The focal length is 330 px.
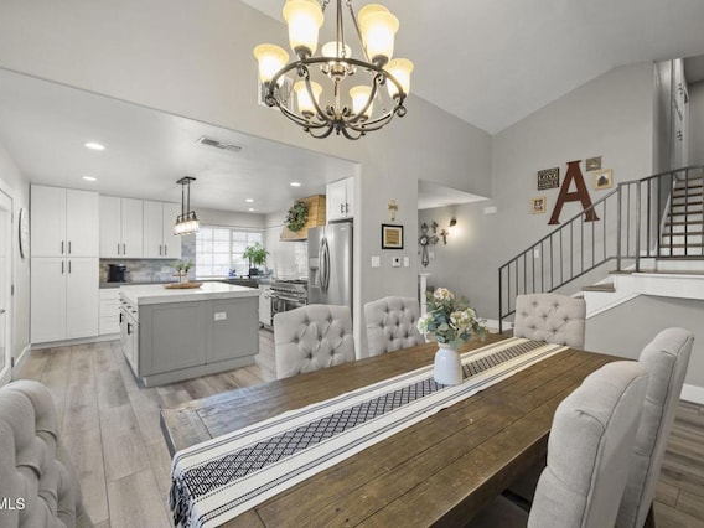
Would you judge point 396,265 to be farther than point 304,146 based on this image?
Yes

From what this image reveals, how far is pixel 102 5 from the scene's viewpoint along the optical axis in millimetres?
2197

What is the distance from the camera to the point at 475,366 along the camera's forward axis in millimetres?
1735

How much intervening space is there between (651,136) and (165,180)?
624 cm

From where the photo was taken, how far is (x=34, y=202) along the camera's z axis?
15.7ft

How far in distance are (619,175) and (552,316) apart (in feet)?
10.4

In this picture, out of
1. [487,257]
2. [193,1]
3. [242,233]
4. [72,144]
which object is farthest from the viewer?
[242,233]

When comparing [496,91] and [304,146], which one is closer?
[304,146]

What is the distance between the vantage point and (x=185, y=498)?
2.79ft

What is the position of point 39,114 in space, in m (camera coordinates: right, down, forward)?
(-2.27, -1.09, 2.53)

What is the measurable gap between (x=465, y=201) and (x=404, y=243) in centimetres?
241

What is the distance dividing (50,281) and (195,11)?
14.5 ft

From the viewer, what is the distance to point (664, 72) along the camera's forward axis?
4.40 metres

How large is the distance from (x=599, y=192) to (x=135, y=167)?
5.88m

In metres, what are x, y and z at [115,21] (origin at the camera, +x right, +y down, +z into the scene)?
(-1.54, -1.59, 2.25)

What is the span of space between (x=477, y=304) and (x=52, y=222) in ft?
21.8

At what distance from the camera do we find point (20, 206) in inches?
161

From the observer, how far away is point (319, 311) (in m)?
1.94

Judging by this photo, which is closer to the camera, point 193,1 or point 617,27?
point 193,1

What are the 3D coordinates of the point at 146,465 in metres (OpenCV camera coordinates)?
(-1.29, 1.27, 2.16)

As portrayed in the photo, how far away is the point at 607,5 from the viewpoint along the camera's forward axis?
314 centimetres

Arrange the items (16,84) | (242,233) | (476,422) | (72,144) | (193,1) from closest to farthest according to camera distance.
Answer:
(476,422) < (16,84) < (193,1) < (72,144) < (242,233)

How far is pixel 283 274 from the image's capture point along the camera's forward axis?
7376 mm
